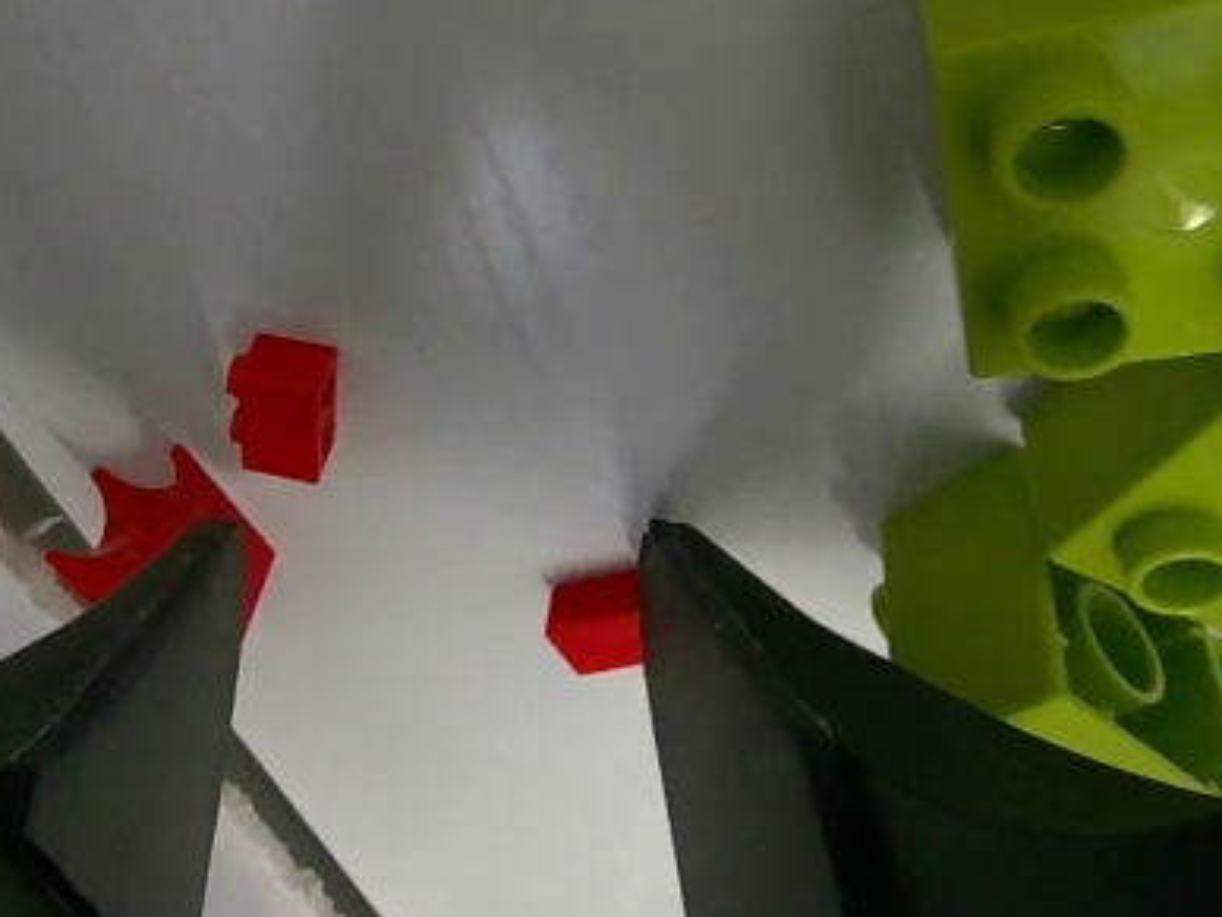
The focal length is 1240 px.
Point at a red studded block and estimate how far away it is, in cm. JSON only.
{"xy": [596, 612], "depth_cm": 15.7}
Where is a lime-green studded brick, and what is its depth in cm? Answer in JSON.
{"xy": [1188, 92], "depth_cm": 8.3}
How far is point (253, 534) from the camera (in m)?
0.167
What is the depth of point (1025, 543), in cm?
12.2
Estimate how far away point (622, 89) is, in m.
0.112
